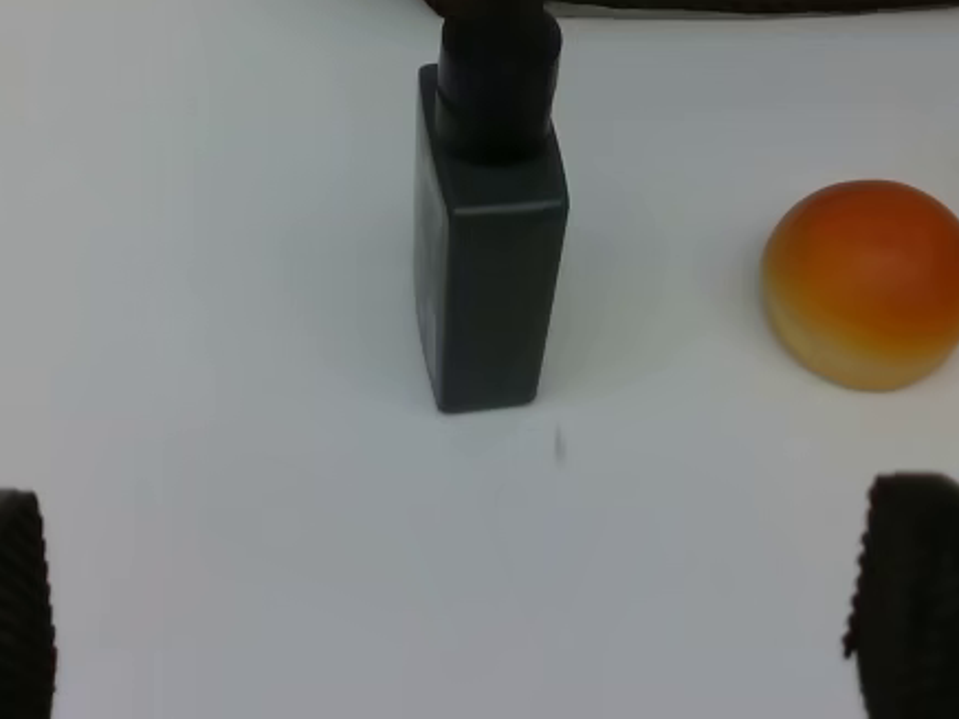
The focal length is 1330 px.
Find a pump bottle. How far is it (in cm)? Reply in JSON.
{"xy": [491, 260], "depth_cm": 35.9}
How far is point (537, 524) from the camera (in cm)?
41.3
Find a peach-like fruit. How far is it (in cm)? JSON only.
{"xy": [874, 284], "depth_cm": 41.2}
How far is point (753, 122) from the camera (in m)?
0.530
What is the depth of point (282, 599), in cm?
39.5
